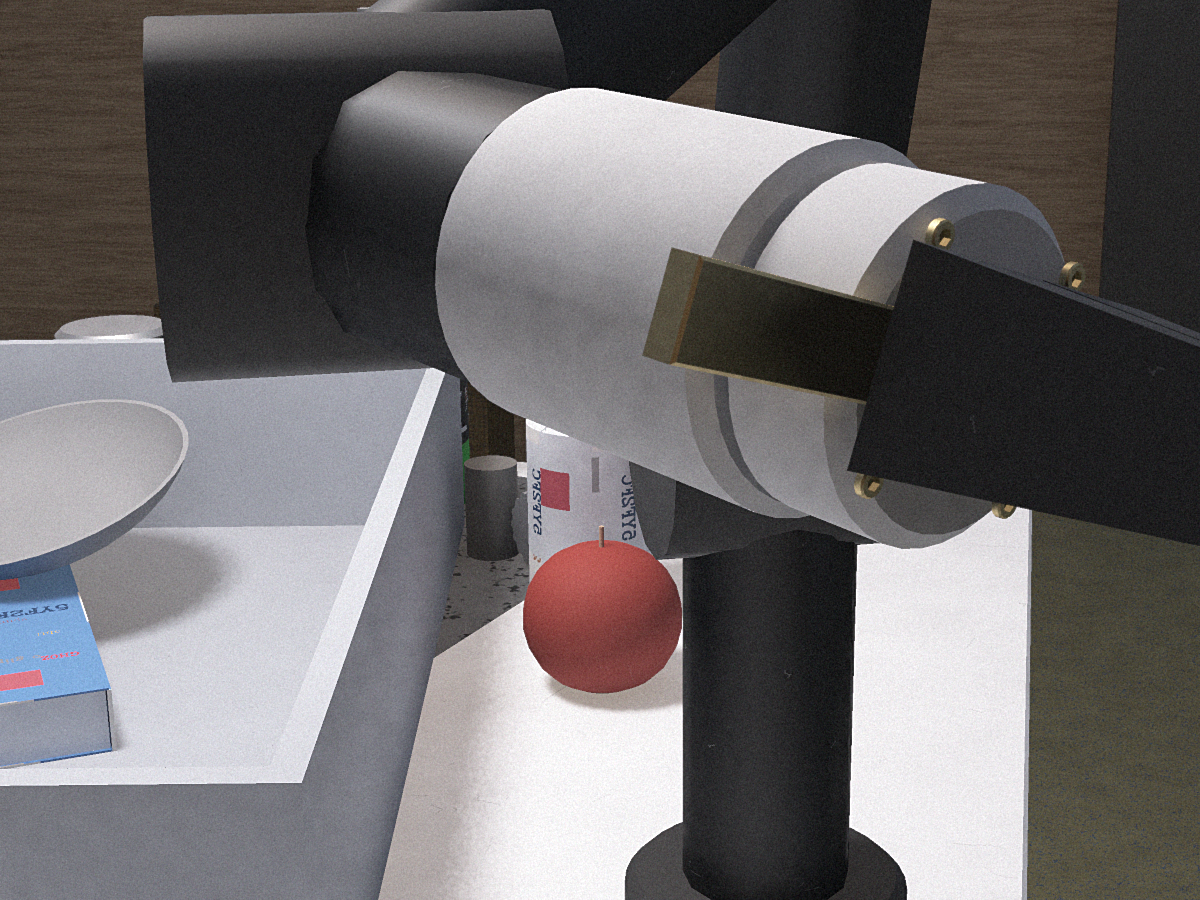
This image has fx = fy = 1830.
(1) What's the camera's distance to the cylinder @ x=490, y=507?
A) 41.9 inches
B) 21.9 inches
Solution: A
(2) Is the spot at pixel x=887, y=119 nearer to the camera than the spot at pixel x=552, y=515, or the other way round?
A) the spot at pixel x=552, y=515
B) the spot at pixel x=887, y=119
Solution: B
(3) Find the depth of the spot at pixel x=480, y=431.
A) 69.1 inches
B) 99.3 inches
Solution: B
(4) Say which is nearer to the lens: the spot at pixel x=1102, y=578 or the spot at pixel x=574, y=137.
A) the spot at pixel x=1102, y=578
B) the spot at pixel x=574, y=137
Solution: B
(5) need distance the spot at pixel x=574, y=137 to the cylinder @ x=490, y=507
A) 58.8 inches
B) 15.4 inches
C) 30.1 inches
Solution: C
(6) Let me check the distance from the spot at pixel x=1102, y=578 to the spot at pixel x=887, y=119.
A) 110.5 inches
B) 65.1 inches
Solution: A
